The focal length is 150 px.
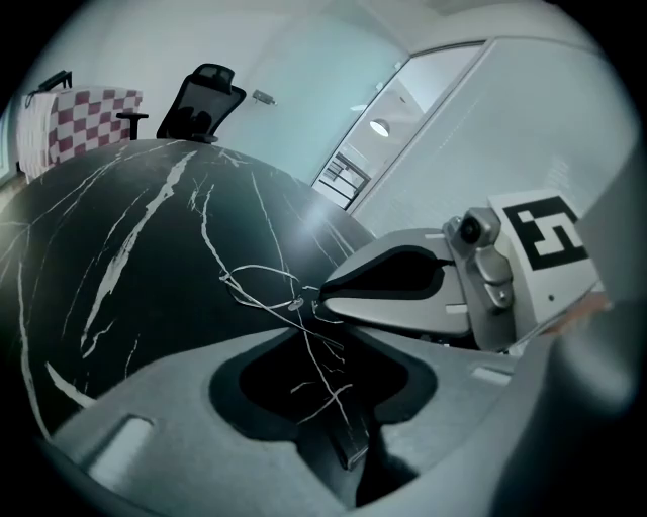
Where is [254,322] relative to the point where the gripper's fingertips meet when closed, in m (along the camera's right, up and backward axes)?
(-0.064, -0.002, -0.003)

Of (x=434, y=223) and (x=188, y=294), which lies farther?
(x=434, y=223)

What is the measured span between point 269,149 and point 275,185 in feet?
4.183

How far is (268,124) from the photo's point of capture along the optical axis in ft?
3.535

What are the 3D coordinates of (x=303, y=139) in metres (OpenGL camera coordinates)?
(-0.179, 1.099, -1.250)

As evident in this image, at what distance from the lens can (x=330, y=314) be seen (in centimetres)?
16.5

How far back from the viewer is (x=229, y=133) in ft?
3.397

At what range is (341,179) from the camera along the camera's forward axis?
193.4cm

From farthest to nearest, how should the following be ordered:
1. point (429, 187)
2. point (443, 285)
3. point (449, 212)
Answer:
point (429, 187) → point (449, 212) → point (443, 285)

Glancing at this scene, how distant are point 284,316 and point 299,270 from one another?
69 millimetres

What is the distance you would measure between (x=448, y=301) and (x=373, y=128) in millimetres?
3791

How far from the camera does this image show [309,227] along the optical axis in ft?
0.960

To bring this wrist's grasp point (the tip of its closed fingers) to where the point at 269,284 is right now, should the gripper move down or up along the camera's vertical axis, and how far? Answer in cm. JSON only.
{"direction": "up", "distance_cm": 2.3}

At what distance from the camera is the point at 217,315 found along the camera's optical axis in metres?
0.099

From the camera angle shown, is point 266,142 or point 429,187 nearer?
point 429,187

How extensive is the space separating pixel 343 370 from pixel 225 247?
16.9 centimetres

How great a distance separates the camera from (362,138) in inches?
105.22

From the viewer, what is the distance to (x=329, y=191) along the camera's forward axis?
2024mm

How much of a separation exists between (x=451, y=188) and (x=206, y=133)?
4.667 feet

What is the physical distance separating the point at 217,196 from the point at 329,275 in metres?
0.204

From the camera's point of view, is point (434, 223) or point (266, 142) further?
point (266, 142)

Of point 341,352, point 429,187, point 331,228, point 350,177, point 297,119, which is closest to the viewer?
point 341,352

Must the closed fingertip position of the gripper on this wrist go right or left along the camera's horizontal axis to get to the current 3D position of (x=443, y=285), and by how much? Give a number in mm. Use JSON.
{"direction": "right", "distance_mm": 74}

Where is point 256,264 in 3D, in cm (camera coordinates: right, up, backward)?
(-7.1, -1.0, -15.7)

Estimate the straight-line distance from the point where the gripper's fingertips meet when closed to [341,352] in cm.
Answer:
5.1

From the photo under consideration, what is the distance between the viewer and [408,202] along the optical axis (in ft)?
1.860

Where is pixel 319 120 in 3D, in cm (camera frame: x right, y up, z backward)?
(-2.4, 125.0, -115.0)
